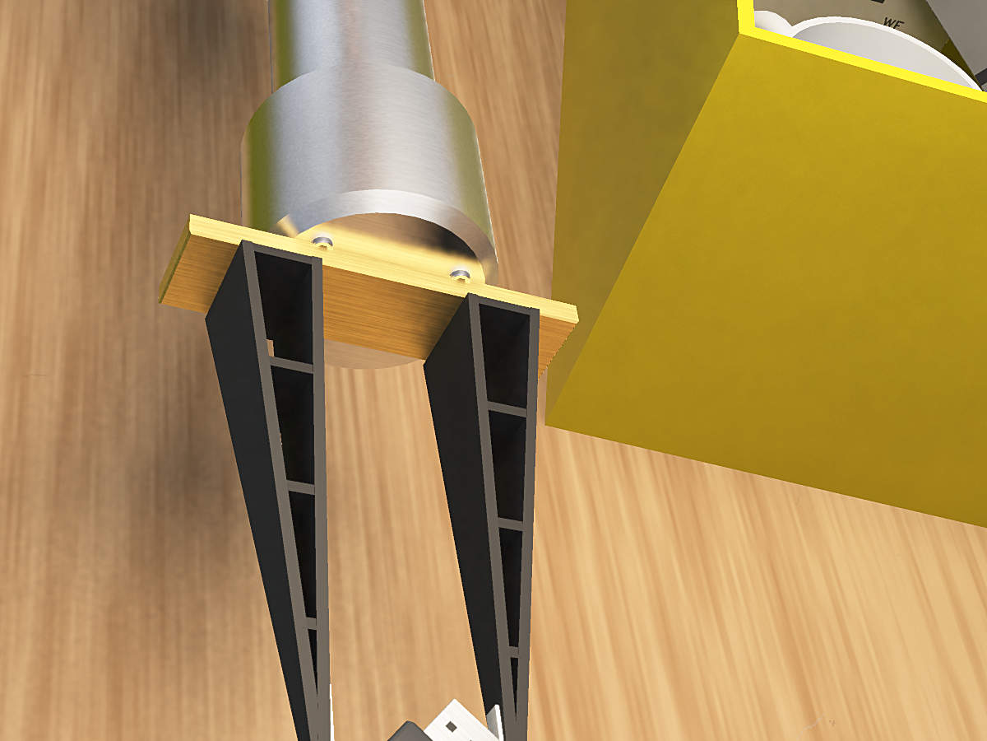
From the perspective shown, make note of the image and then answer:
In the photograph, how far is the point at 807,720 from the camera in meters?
0.500

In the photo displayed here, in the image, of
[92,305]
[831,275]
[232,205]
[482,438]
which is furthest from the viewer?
[232,205]

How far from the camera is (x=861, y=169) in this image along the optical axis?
1.492ft

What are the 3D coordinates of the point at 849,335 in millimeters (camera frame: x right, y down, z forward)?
(111, -11, 505)

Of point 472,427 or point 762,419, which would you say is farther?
point 762,419

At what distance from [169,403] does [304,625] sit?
219 millimetres

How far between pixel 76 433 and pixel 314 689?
0.721ft

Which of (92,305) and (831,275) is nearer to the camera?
(831,275)

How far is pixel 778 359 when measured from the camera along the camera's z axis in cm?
51.6

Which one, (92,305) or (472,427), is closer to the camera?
(472,427)

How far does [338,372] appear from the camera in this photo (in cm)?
53.6

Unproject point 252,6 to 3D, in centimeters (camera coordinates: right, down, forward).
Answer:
(-9.6, -14.5, 64.4)

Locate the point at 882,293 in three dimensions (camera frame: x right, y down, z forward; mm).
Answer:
(118, -23, 491)

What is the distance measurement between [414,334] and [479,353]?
0.080 feet

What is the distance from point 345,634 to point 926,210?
0.683 feet

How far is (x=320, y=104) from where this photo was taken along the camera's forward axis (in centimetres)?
37.8

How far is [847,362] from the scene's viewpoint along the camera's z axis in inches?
20.26

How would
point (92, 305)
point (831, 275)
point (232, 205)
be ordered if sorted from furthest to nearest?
point (232, 205)
point (92, 305)
point (831, 275)

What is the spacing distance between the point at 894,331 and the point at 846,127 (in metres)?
0.085

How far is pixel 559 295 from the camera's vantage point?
573 mm

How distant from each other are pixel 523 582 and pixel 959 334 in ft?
0.742

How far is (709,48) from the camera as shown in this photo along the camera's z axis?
1.474 feet

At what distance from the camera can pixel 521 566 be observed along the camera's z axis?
0.334m
